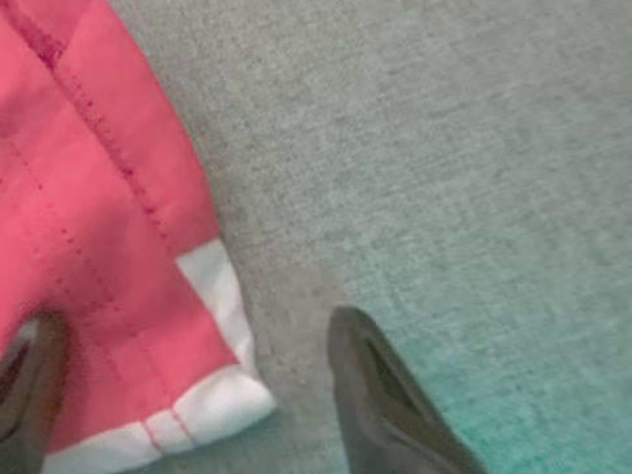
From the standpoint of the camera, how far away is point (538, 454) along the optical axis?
9.3 centimetres

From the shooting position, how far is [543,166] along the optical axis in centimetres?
11.5

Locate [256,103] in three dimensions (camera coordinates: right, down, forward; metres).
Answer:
(-0.011, -0.025, 0.123)

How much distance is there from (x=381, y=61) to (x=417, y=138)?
0.019m

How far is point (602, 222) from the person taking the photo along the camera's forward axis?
11.0 centimetres

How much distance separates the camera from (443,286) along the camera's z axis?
0.345ft

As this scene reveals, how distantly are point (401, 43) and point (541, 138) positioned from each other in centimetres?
3.1

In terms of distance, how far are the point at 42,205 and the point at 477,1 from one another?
0.090 m

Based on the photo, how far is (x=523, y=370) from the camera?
0.099 m

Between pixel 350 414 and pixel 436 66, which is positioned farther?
pixel 436 66

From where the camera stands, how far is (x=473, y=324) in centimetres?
10.2

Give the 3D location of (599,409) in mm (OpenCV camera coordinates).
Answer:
(38, 24, 96)

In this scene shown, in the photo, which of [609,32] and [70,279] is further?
[609,32]

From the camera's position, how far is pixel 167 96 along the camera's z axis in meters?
0.124

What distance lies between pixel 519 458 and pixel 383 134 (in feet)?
0.187

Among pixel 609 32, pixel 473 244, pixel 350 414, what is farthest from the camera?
pixel 609 32

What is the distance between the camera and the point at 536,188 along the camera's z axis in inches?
4.46

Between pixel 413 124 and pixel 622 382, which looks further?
pixel 413 124

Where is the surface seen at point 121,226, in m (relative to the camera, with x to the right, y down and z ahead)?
(-0.031, -0.002, 0.100)

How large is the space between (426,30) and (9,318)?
92 mm

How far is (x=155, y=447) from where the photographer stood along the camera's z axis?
9.3 centimetres

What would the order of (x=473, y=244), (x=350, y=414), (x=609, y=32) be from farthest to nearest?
(x=609, y=32), (x=473, y=244), (x=350, y=414)
